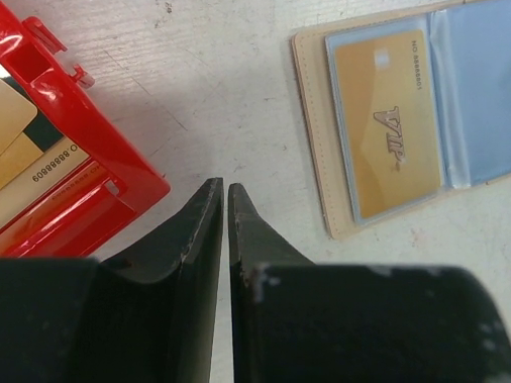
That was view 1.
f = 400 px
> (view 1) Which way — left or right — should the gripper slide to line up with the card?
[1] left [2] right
2
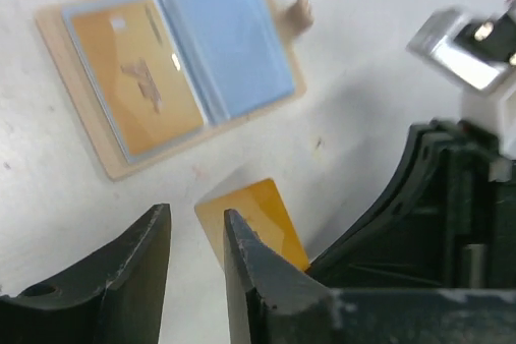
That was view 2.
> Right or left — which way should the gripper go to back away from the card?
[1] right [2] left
1
